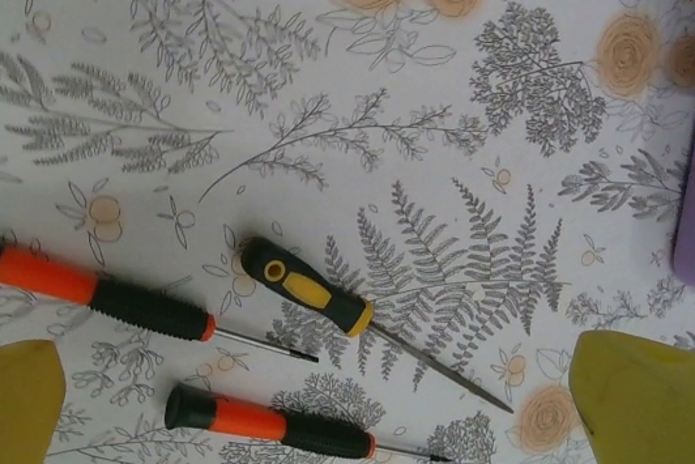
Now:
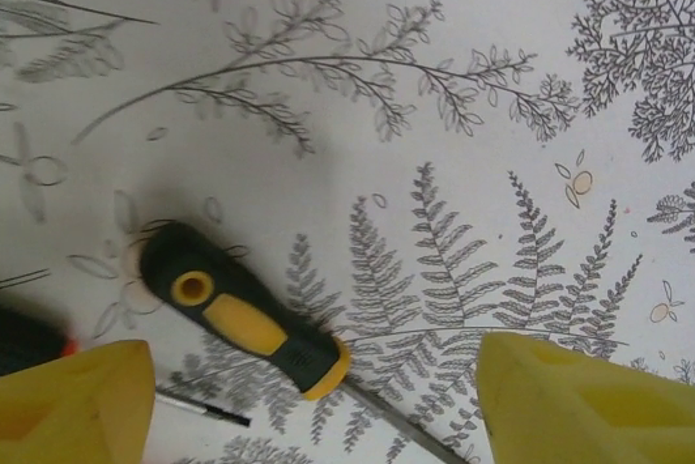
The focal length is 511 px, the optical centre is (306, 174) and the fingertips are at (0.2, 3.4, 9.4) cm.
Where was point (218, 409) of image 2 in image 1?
[297, 352]
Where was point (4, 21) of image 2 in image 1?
[159, 145]
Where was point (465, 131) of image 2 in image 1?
[417, 158]
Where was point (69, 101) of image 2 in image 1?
[194, 180]
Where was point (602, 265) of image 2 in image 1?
[534, 230]
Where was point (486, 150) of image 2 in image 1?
[433, 167]
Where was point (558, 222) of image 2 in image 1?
[493, 205]
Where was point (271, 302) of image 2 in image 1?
[319, 277]
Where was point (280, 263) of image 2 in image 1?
[320, 255]
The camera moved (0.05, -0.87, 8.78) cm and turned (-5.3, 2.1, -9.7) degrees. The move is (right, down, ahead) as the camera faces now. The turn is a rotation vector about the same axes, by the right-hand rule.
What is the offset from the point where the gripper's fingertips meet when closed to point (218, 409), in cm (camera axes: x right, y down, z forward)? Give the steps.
Same point in image 1: (297, 352)
Lens distortion: small
With the camera's turn undone = (297, 352) rotated by (5.3, -2.1, 9.7) degrees = (254, 296)
Parallax in y = 296 - 409 = -113 px
Pixels from centre = 296 - 174 = 122 px
Depth = (focal length * move down - pixels from centre * move ahead) / parallax = (511 * (-0.87) - 122 * 8.78) / (-113) = (-444.57 - 1071.16) / (-113) = -1515.73 / (-113) = 13.4 cm
Right of the camera = (x - centre x) * depth / focal length = (218 - 306) * 13.4 / 511 = -2.3 cm
Down from the camera = (y - centre y) * depth / focal length = (409 - 174) * 13.4 / 511 = 6.2 cm
Offset = (right, down, depth) - fingertips = (-2.3, 6.2, 13.4) - (0.2, 3.4, 9.4) = (-2.5, 2.8, 4.0) cm
Is that point where the fingertips would close? no
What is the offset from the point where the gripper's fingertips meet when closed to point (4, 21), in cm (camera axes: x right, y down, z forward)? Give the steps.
Same point in image 1: (159, 145)
Lens distortion: small
With the camera's turn undone = (159, 145) rotated by (5.3, -2.1, 9.7) degrees = (148, 70)
Parallax in x = 148 - 4 = 144 px
Pixels from centre = 148 - 306 = -158 px
Depth = (focal length * move right - pixels from centre * move ahead) / parallax = (511 * 0.05 - (-158) * 8.78) / 144 = (25.55 - (-1387.24)) / 144 = 1412.79 / 144 = 9.8 cm
Right of the camera = (x - centre x) * depth / focal length = (4 - 306) * 9.8 / 511 = -5.8 cm
Down from the camera = (y - centre y) * depth / focal length = (21 - 174) * 9.8 / 511 = -2.9 cm
Offset = (right, down, depth) - fingertips = (-5.8, -2.9, 9.8) - (0.2, 3.4, 9.4) = (-6.0, -6.3, 0.4) cm
Is that point where the fingertips would close? no
